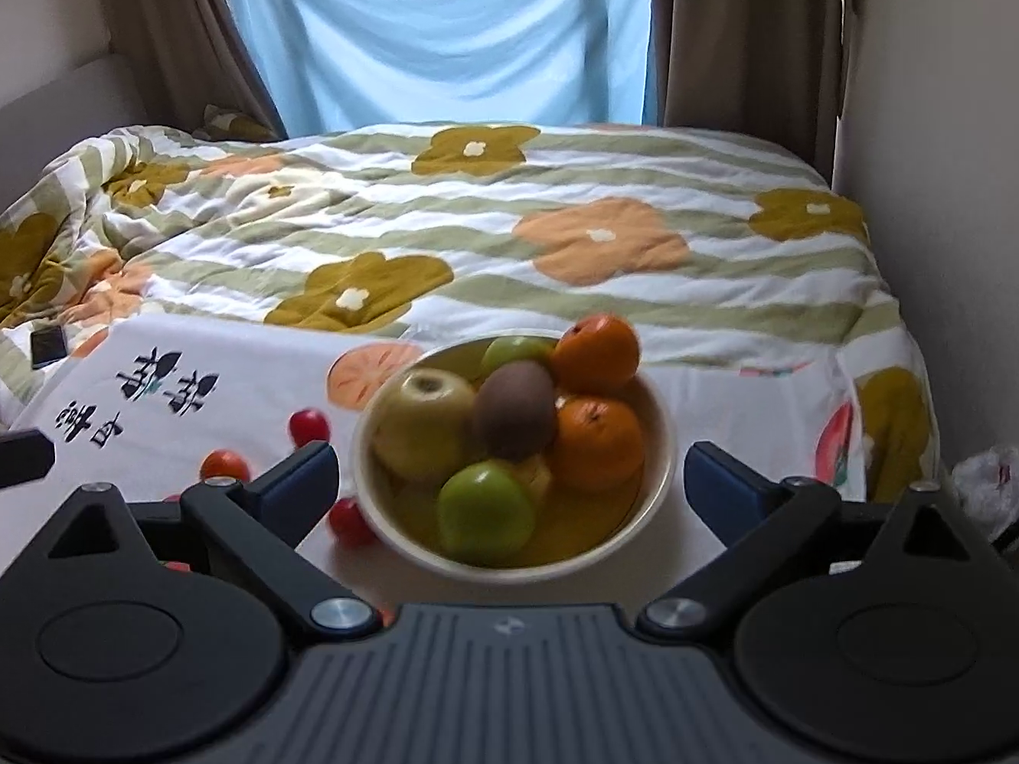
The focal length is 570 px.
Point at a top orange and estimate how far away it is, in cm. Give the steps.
Location: (596, 354)
Edge pixels: (550, 354), (640, 354)
Size in pixels = 640 - 550 = 90 px
Real size ≈ 5.7 cm
Distance from the camera = focal length · real size / size in pixels = 570 · 5.7 / 90 = 36.1 cm
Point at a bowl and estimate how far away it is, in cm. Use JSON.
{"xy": [657, 455], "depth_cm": 32.8}
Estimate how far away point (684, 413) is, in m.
0.390
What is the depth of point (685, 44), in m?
1.277
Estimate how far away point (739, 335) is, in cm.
70.8
